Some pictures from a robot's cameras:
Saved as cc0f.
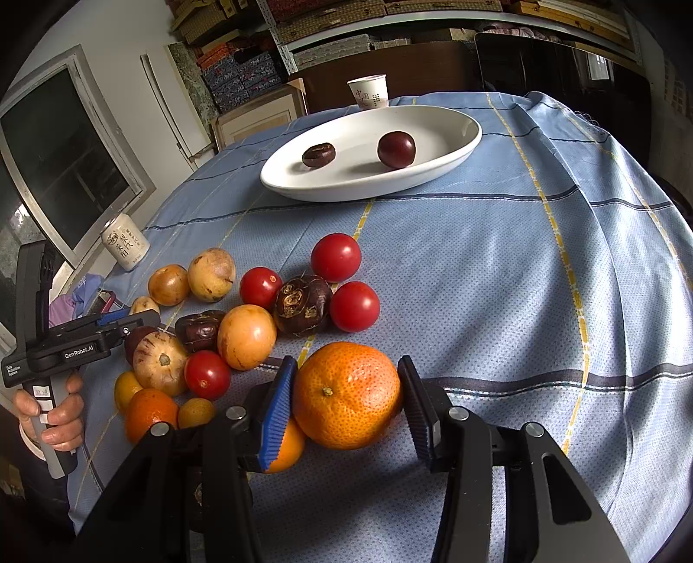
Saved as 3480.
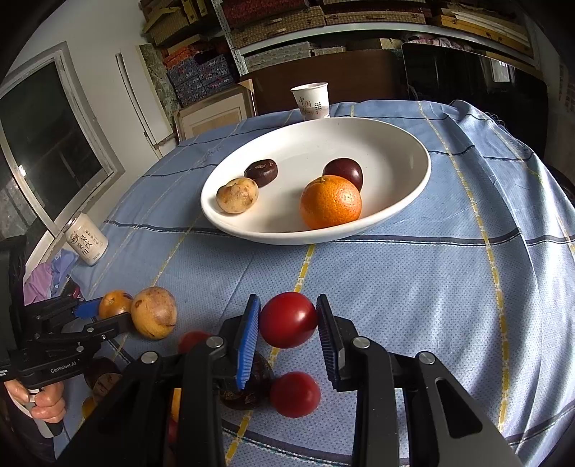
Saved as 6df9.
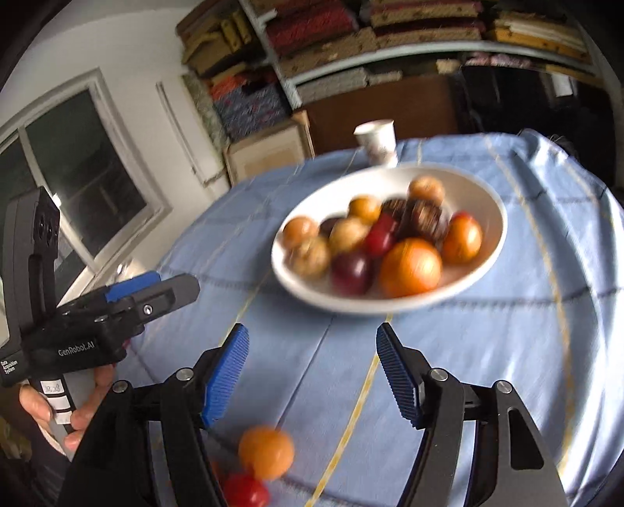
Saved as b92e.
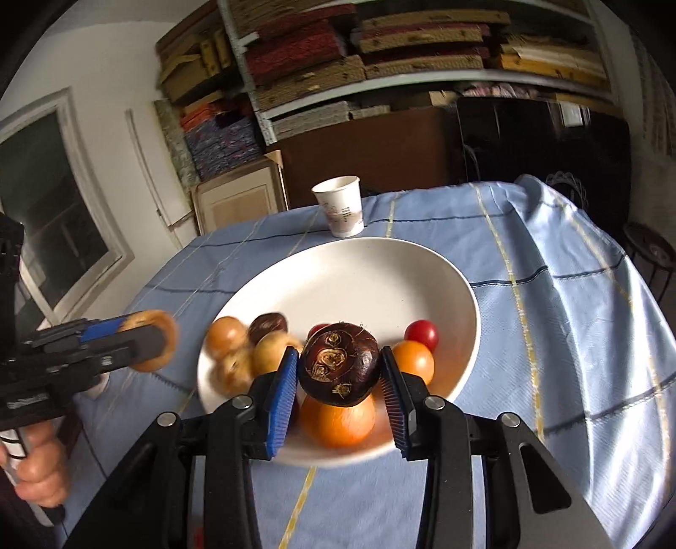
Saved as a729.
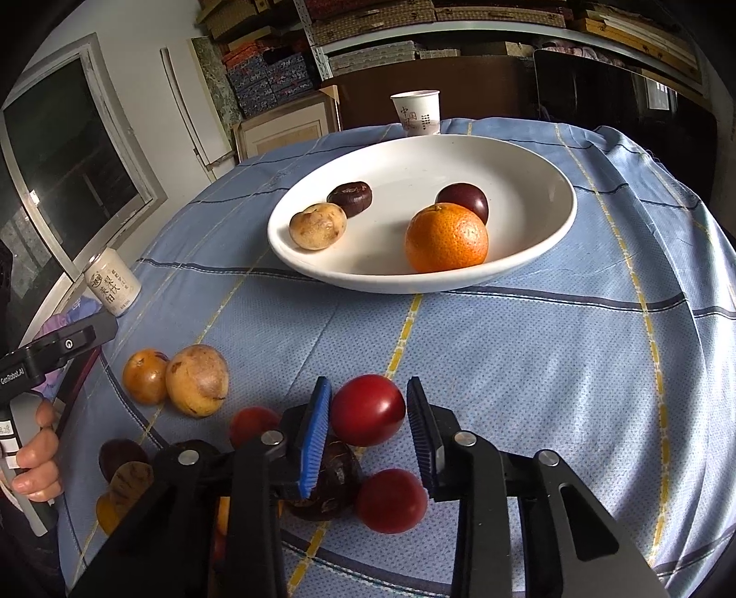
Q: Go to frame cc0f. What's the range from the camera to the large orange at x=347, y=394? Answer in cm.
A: 9.2 cm
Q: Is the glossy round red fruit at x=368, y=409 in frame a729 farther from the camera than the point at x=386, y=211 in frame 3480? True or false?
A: false
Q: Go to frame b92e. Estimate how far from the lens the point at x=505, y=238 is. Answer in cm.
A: 29.7 cm
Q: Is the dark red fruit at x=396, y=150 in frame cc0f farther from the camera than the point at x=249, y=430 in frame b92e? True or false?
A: true
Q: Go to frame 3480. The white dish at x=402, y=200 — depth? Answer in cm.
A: 14.0 cm
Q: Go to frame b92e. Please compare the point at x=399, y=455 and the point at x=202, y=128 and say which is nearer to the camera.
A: the point at x=399, y=455
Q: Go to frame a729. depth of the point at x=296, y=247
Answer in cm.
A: 20.7 cm
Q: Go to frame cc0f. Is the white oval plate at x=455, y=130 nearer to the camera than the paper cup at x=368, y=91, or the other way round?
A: the white oval plate
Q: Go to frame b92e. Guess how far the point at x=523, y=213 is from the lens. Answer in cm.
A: 31.9 cm
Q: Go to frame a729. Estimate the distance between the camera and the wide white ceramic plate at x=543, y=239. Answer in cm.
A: 14.0 cm
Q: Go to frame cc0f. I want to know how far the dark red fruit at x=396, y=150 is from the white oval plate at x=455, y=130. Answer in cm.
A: 11.2 cm
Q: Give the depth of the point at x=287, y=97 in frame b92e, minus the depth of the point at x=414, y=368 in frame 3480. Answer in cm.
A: 91.1 cm
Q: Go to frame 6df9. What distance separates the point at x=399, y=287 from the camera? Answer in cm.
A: 16.4 cm
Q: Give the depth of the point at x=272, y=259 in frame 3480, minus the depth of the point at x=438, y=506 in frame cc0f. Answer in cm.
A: 10.9 cm
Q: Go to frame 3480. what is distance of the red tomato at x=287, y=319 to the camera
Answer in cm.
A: 10.6 cm
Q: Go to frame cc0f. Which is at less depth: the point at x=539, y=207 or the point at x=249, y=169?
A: the point at x=539, y=207
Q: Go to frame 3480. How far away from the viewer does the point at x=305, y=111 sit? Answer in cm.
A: 37.3 cm
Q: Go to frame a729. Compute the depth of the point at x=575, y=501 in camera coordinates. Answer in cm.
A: 4.6 cm
